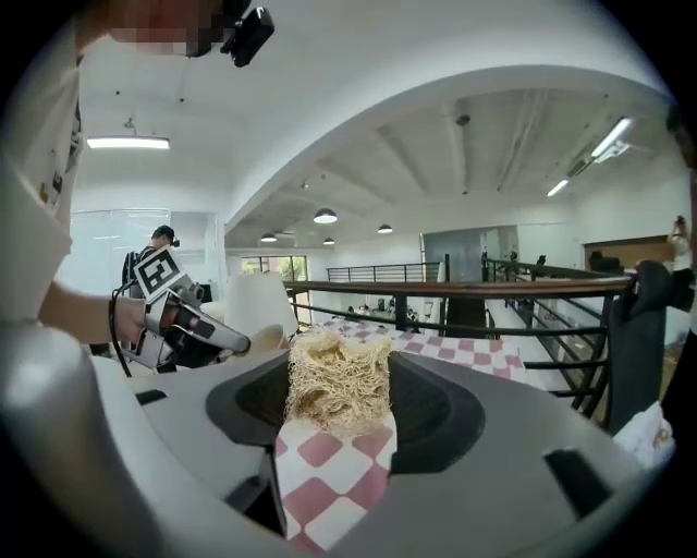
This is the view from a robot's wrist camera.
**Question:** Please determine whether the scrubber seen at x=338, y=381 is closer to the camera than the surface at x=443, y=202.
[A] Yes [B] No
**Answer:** A

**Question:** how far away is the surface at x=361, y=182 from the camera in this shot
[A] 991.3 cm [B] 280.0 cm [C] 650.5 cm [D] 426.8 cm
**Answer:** D

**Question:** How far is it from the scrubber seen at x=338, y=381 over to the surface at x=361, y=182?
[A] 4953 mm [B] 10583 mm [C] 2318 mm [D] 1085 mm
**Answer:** A

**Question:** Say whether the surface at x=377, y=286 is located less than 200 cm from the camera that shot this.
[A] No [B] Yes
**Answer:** B

